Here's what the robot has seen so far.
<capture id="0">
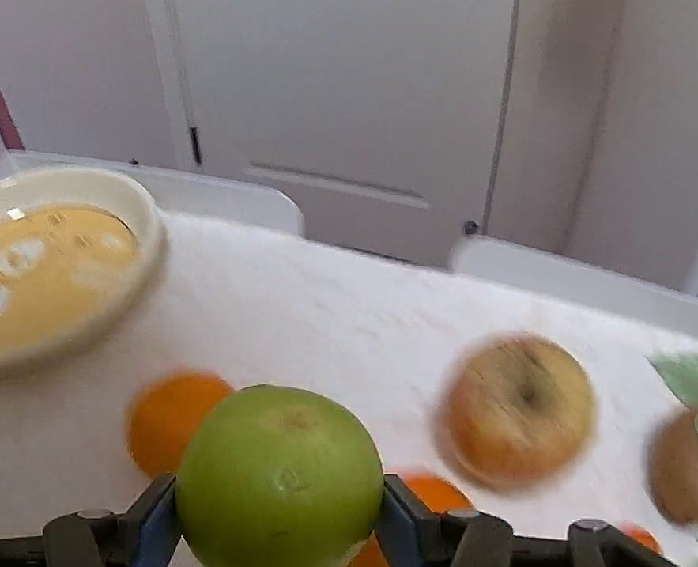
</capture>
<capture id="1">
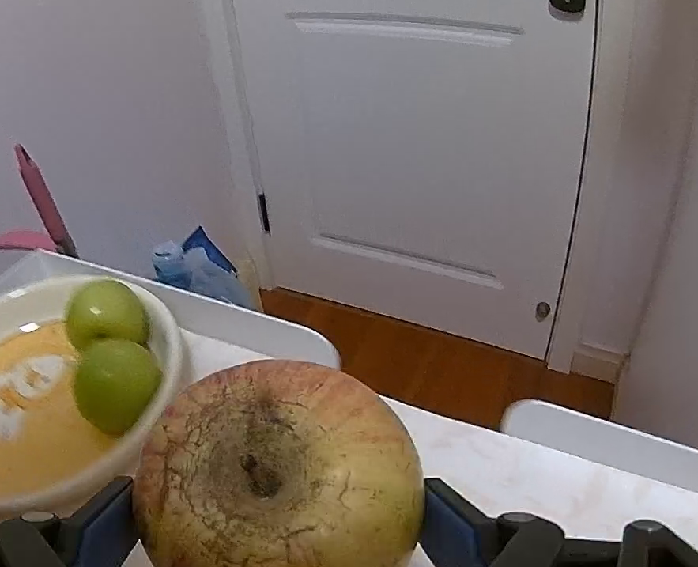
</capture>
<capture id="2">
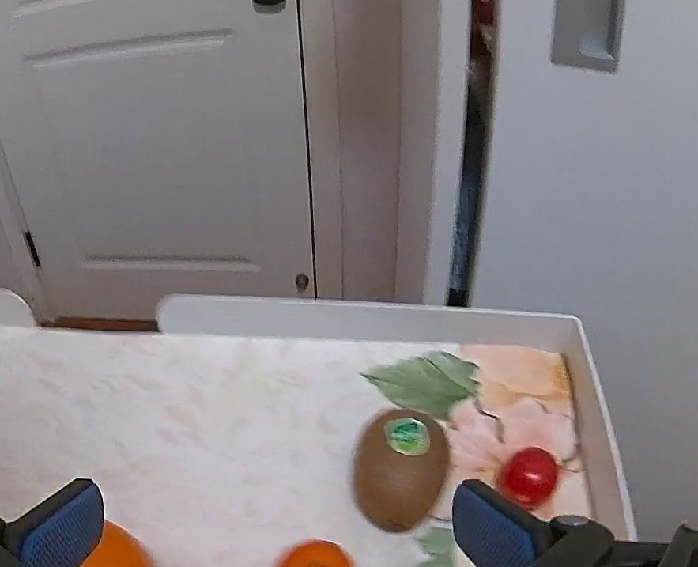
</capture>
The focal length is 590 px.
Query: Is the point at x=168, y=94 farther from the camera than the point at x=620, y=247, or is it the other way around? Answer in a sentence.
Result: Of the point at x=168, y=94 and the point at x=620, y=247, the more remote from the camera is the point at x=168, y=94.
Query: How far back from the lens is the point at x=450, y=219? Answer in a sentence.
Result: In camera coordinates, the point at x=450, y=219 has a depth of 16.0 in.
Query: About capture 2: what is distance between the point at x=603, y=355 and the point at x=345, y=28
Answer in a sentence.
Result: The Euclidean distance from the point at x=603, y=355 to the point at x=345, y=28 measures 33.0 in.
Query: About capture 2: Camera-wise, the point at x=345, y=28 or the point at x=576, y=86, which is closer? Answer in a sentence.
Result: Looking at the point at x=345, y=28 and the point at x=576, y=86, what sits nearer the lens is the point at x=576, y=86.
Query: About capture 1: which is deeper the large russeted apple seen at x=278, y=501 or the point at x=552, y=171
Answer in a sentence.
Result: Between the large russeted apple seen at x=278, y=501 and the point at x=552, y=171, the more distant from the lens is the point at x=552, y=171.
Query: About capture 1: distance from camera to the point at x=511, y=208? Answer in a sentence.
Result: Relative to the camera, the point at x=511, y=208 sits at a depth of 47.2 in.
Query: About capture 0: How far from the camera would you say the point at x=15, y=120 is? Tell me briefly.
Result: The depth of the point at x=15, y=120 is 37.5 in.
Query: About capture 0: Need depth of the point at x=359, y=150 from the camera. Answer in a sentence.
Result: The range from the camera to the point at x=359, y=150 is 53.6 in.
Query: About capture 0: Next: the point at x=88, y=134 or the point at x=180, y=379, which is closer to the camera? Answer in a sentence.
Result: For the point at x=88, y=134 versus the point at x=180, y=379, closer to the camera is the point at x=180, y=379.
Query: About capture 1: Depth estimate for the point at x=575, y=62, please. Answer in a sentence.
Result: From the lens, the point at x=575, y=62 is about 37.7 in away.
